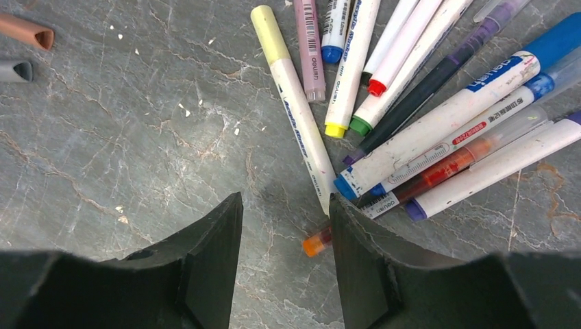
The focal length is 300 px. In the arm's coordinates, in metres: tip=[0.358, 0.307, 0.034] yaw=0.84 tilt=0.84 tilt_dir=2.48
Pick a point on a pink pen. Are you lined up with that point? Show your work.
Pink pen: pixel (307, 25)
Going straight down, the gripper lands at: (289, 192)
Error right in the image ≈ 0.010 m
Error up in the image ≈ 0.087 m
Image right, in the arm's axes = (cos(yaw), sin(yaw)) = (cos(0.84), sin(0.84)) = (0.667, 0.745)
Image up, in the arm's axes = (-sin(yaw), cos(yaw)) = (-0.745, 0.667)
Move = error right × image right + error up × image up = 0.010 × (0.667, 0.745) + 0.087 × (-0.745, 0.667) = (-0.058, 0.065) m
Goal = tip + move = (0.358, 0.307) + (-0.058, 0.065) = (0.300, 0.372) m
Length of the move = √((-0.058)² + 0.065²) = 0.087 m
Lined up (within 0.02 m)? 0.087 ≥ 0.02, so no
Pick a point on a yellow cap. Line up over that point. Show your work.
Yellow cap: pixel (275, 49)
Going straight down, the gripper lands at: (289, 192)
Error right in the image ≈ -0.007 m
Error up in the image ≈ 0.077 m
Image right, in the arm's axes = (cos(yaw), sin(yaw)) = (cos(0.84), sin(0.84)) = (0.667, 0.745)
Image up, in the arm's axes = (-sin(yaw), cos(yaw)) = (-0.745, 0.667)
Move = error right × image right + error up × image up = -0.007 × (0.667, 0.745) + 0.077 × (-0.745, 0.667) = (-0.062, 0.046) m
Goal = tip + move = (0.358, 0.307) + (-0.062, 0.046) = (0.296, 0.353) m
Length of the move = √((-0.062)² + 0.046²) = 0.077 m
Lined up already (within 0.02 m)? 0.077 ≥ 0.02, so no
